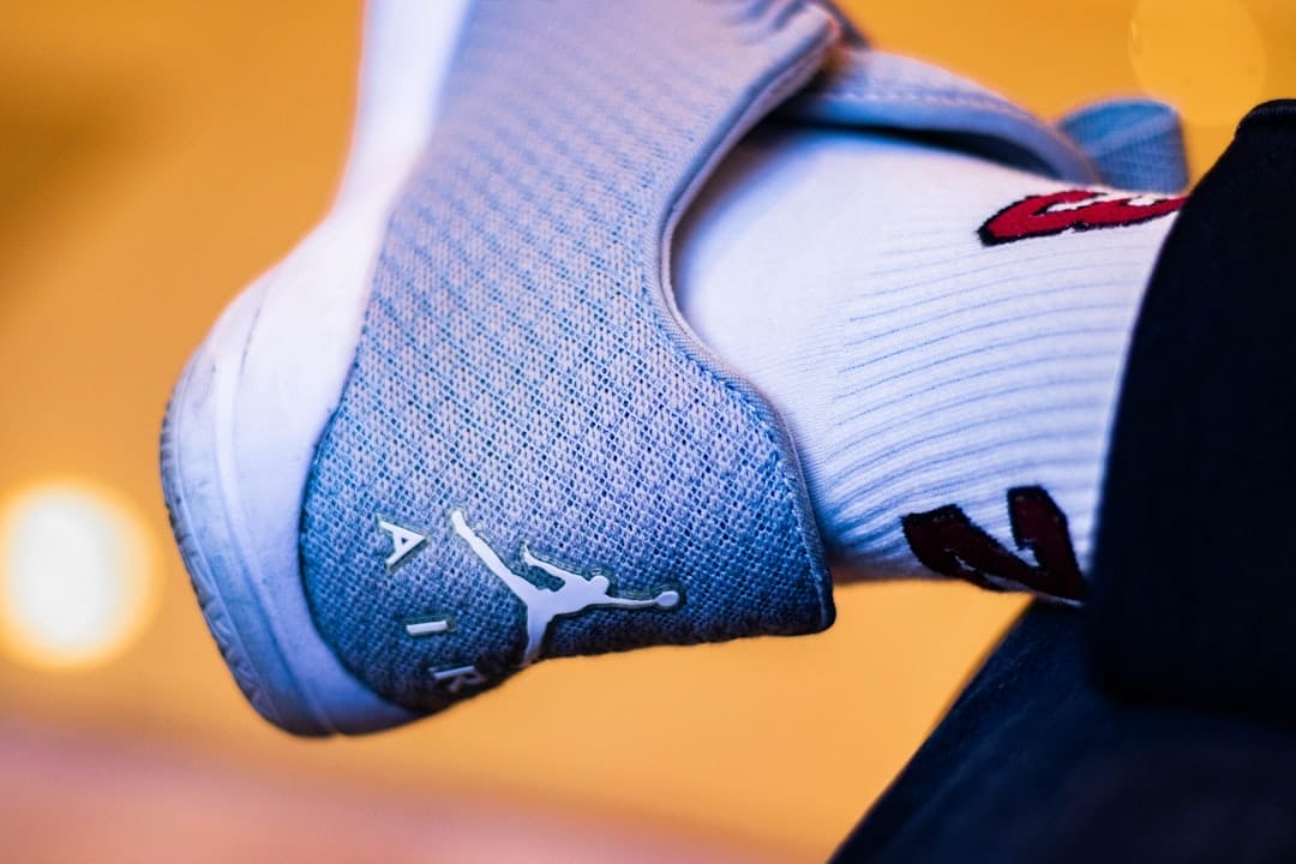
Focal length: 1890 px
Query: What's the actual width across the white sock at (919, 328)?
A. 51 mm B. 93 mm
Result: B.
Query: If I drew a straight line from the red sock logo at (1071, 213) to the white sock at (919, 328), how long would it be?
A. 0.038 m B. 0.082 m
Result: A.
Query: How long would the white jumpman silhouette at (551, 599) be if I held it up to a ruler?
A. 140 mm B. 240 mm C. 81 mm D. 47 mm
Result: D.
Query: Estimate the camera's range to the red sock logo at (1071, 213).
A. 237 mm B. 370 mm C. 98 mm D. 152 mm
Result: B.
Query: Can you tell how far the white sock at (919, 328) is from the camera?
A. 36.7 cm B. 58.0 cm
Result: A.
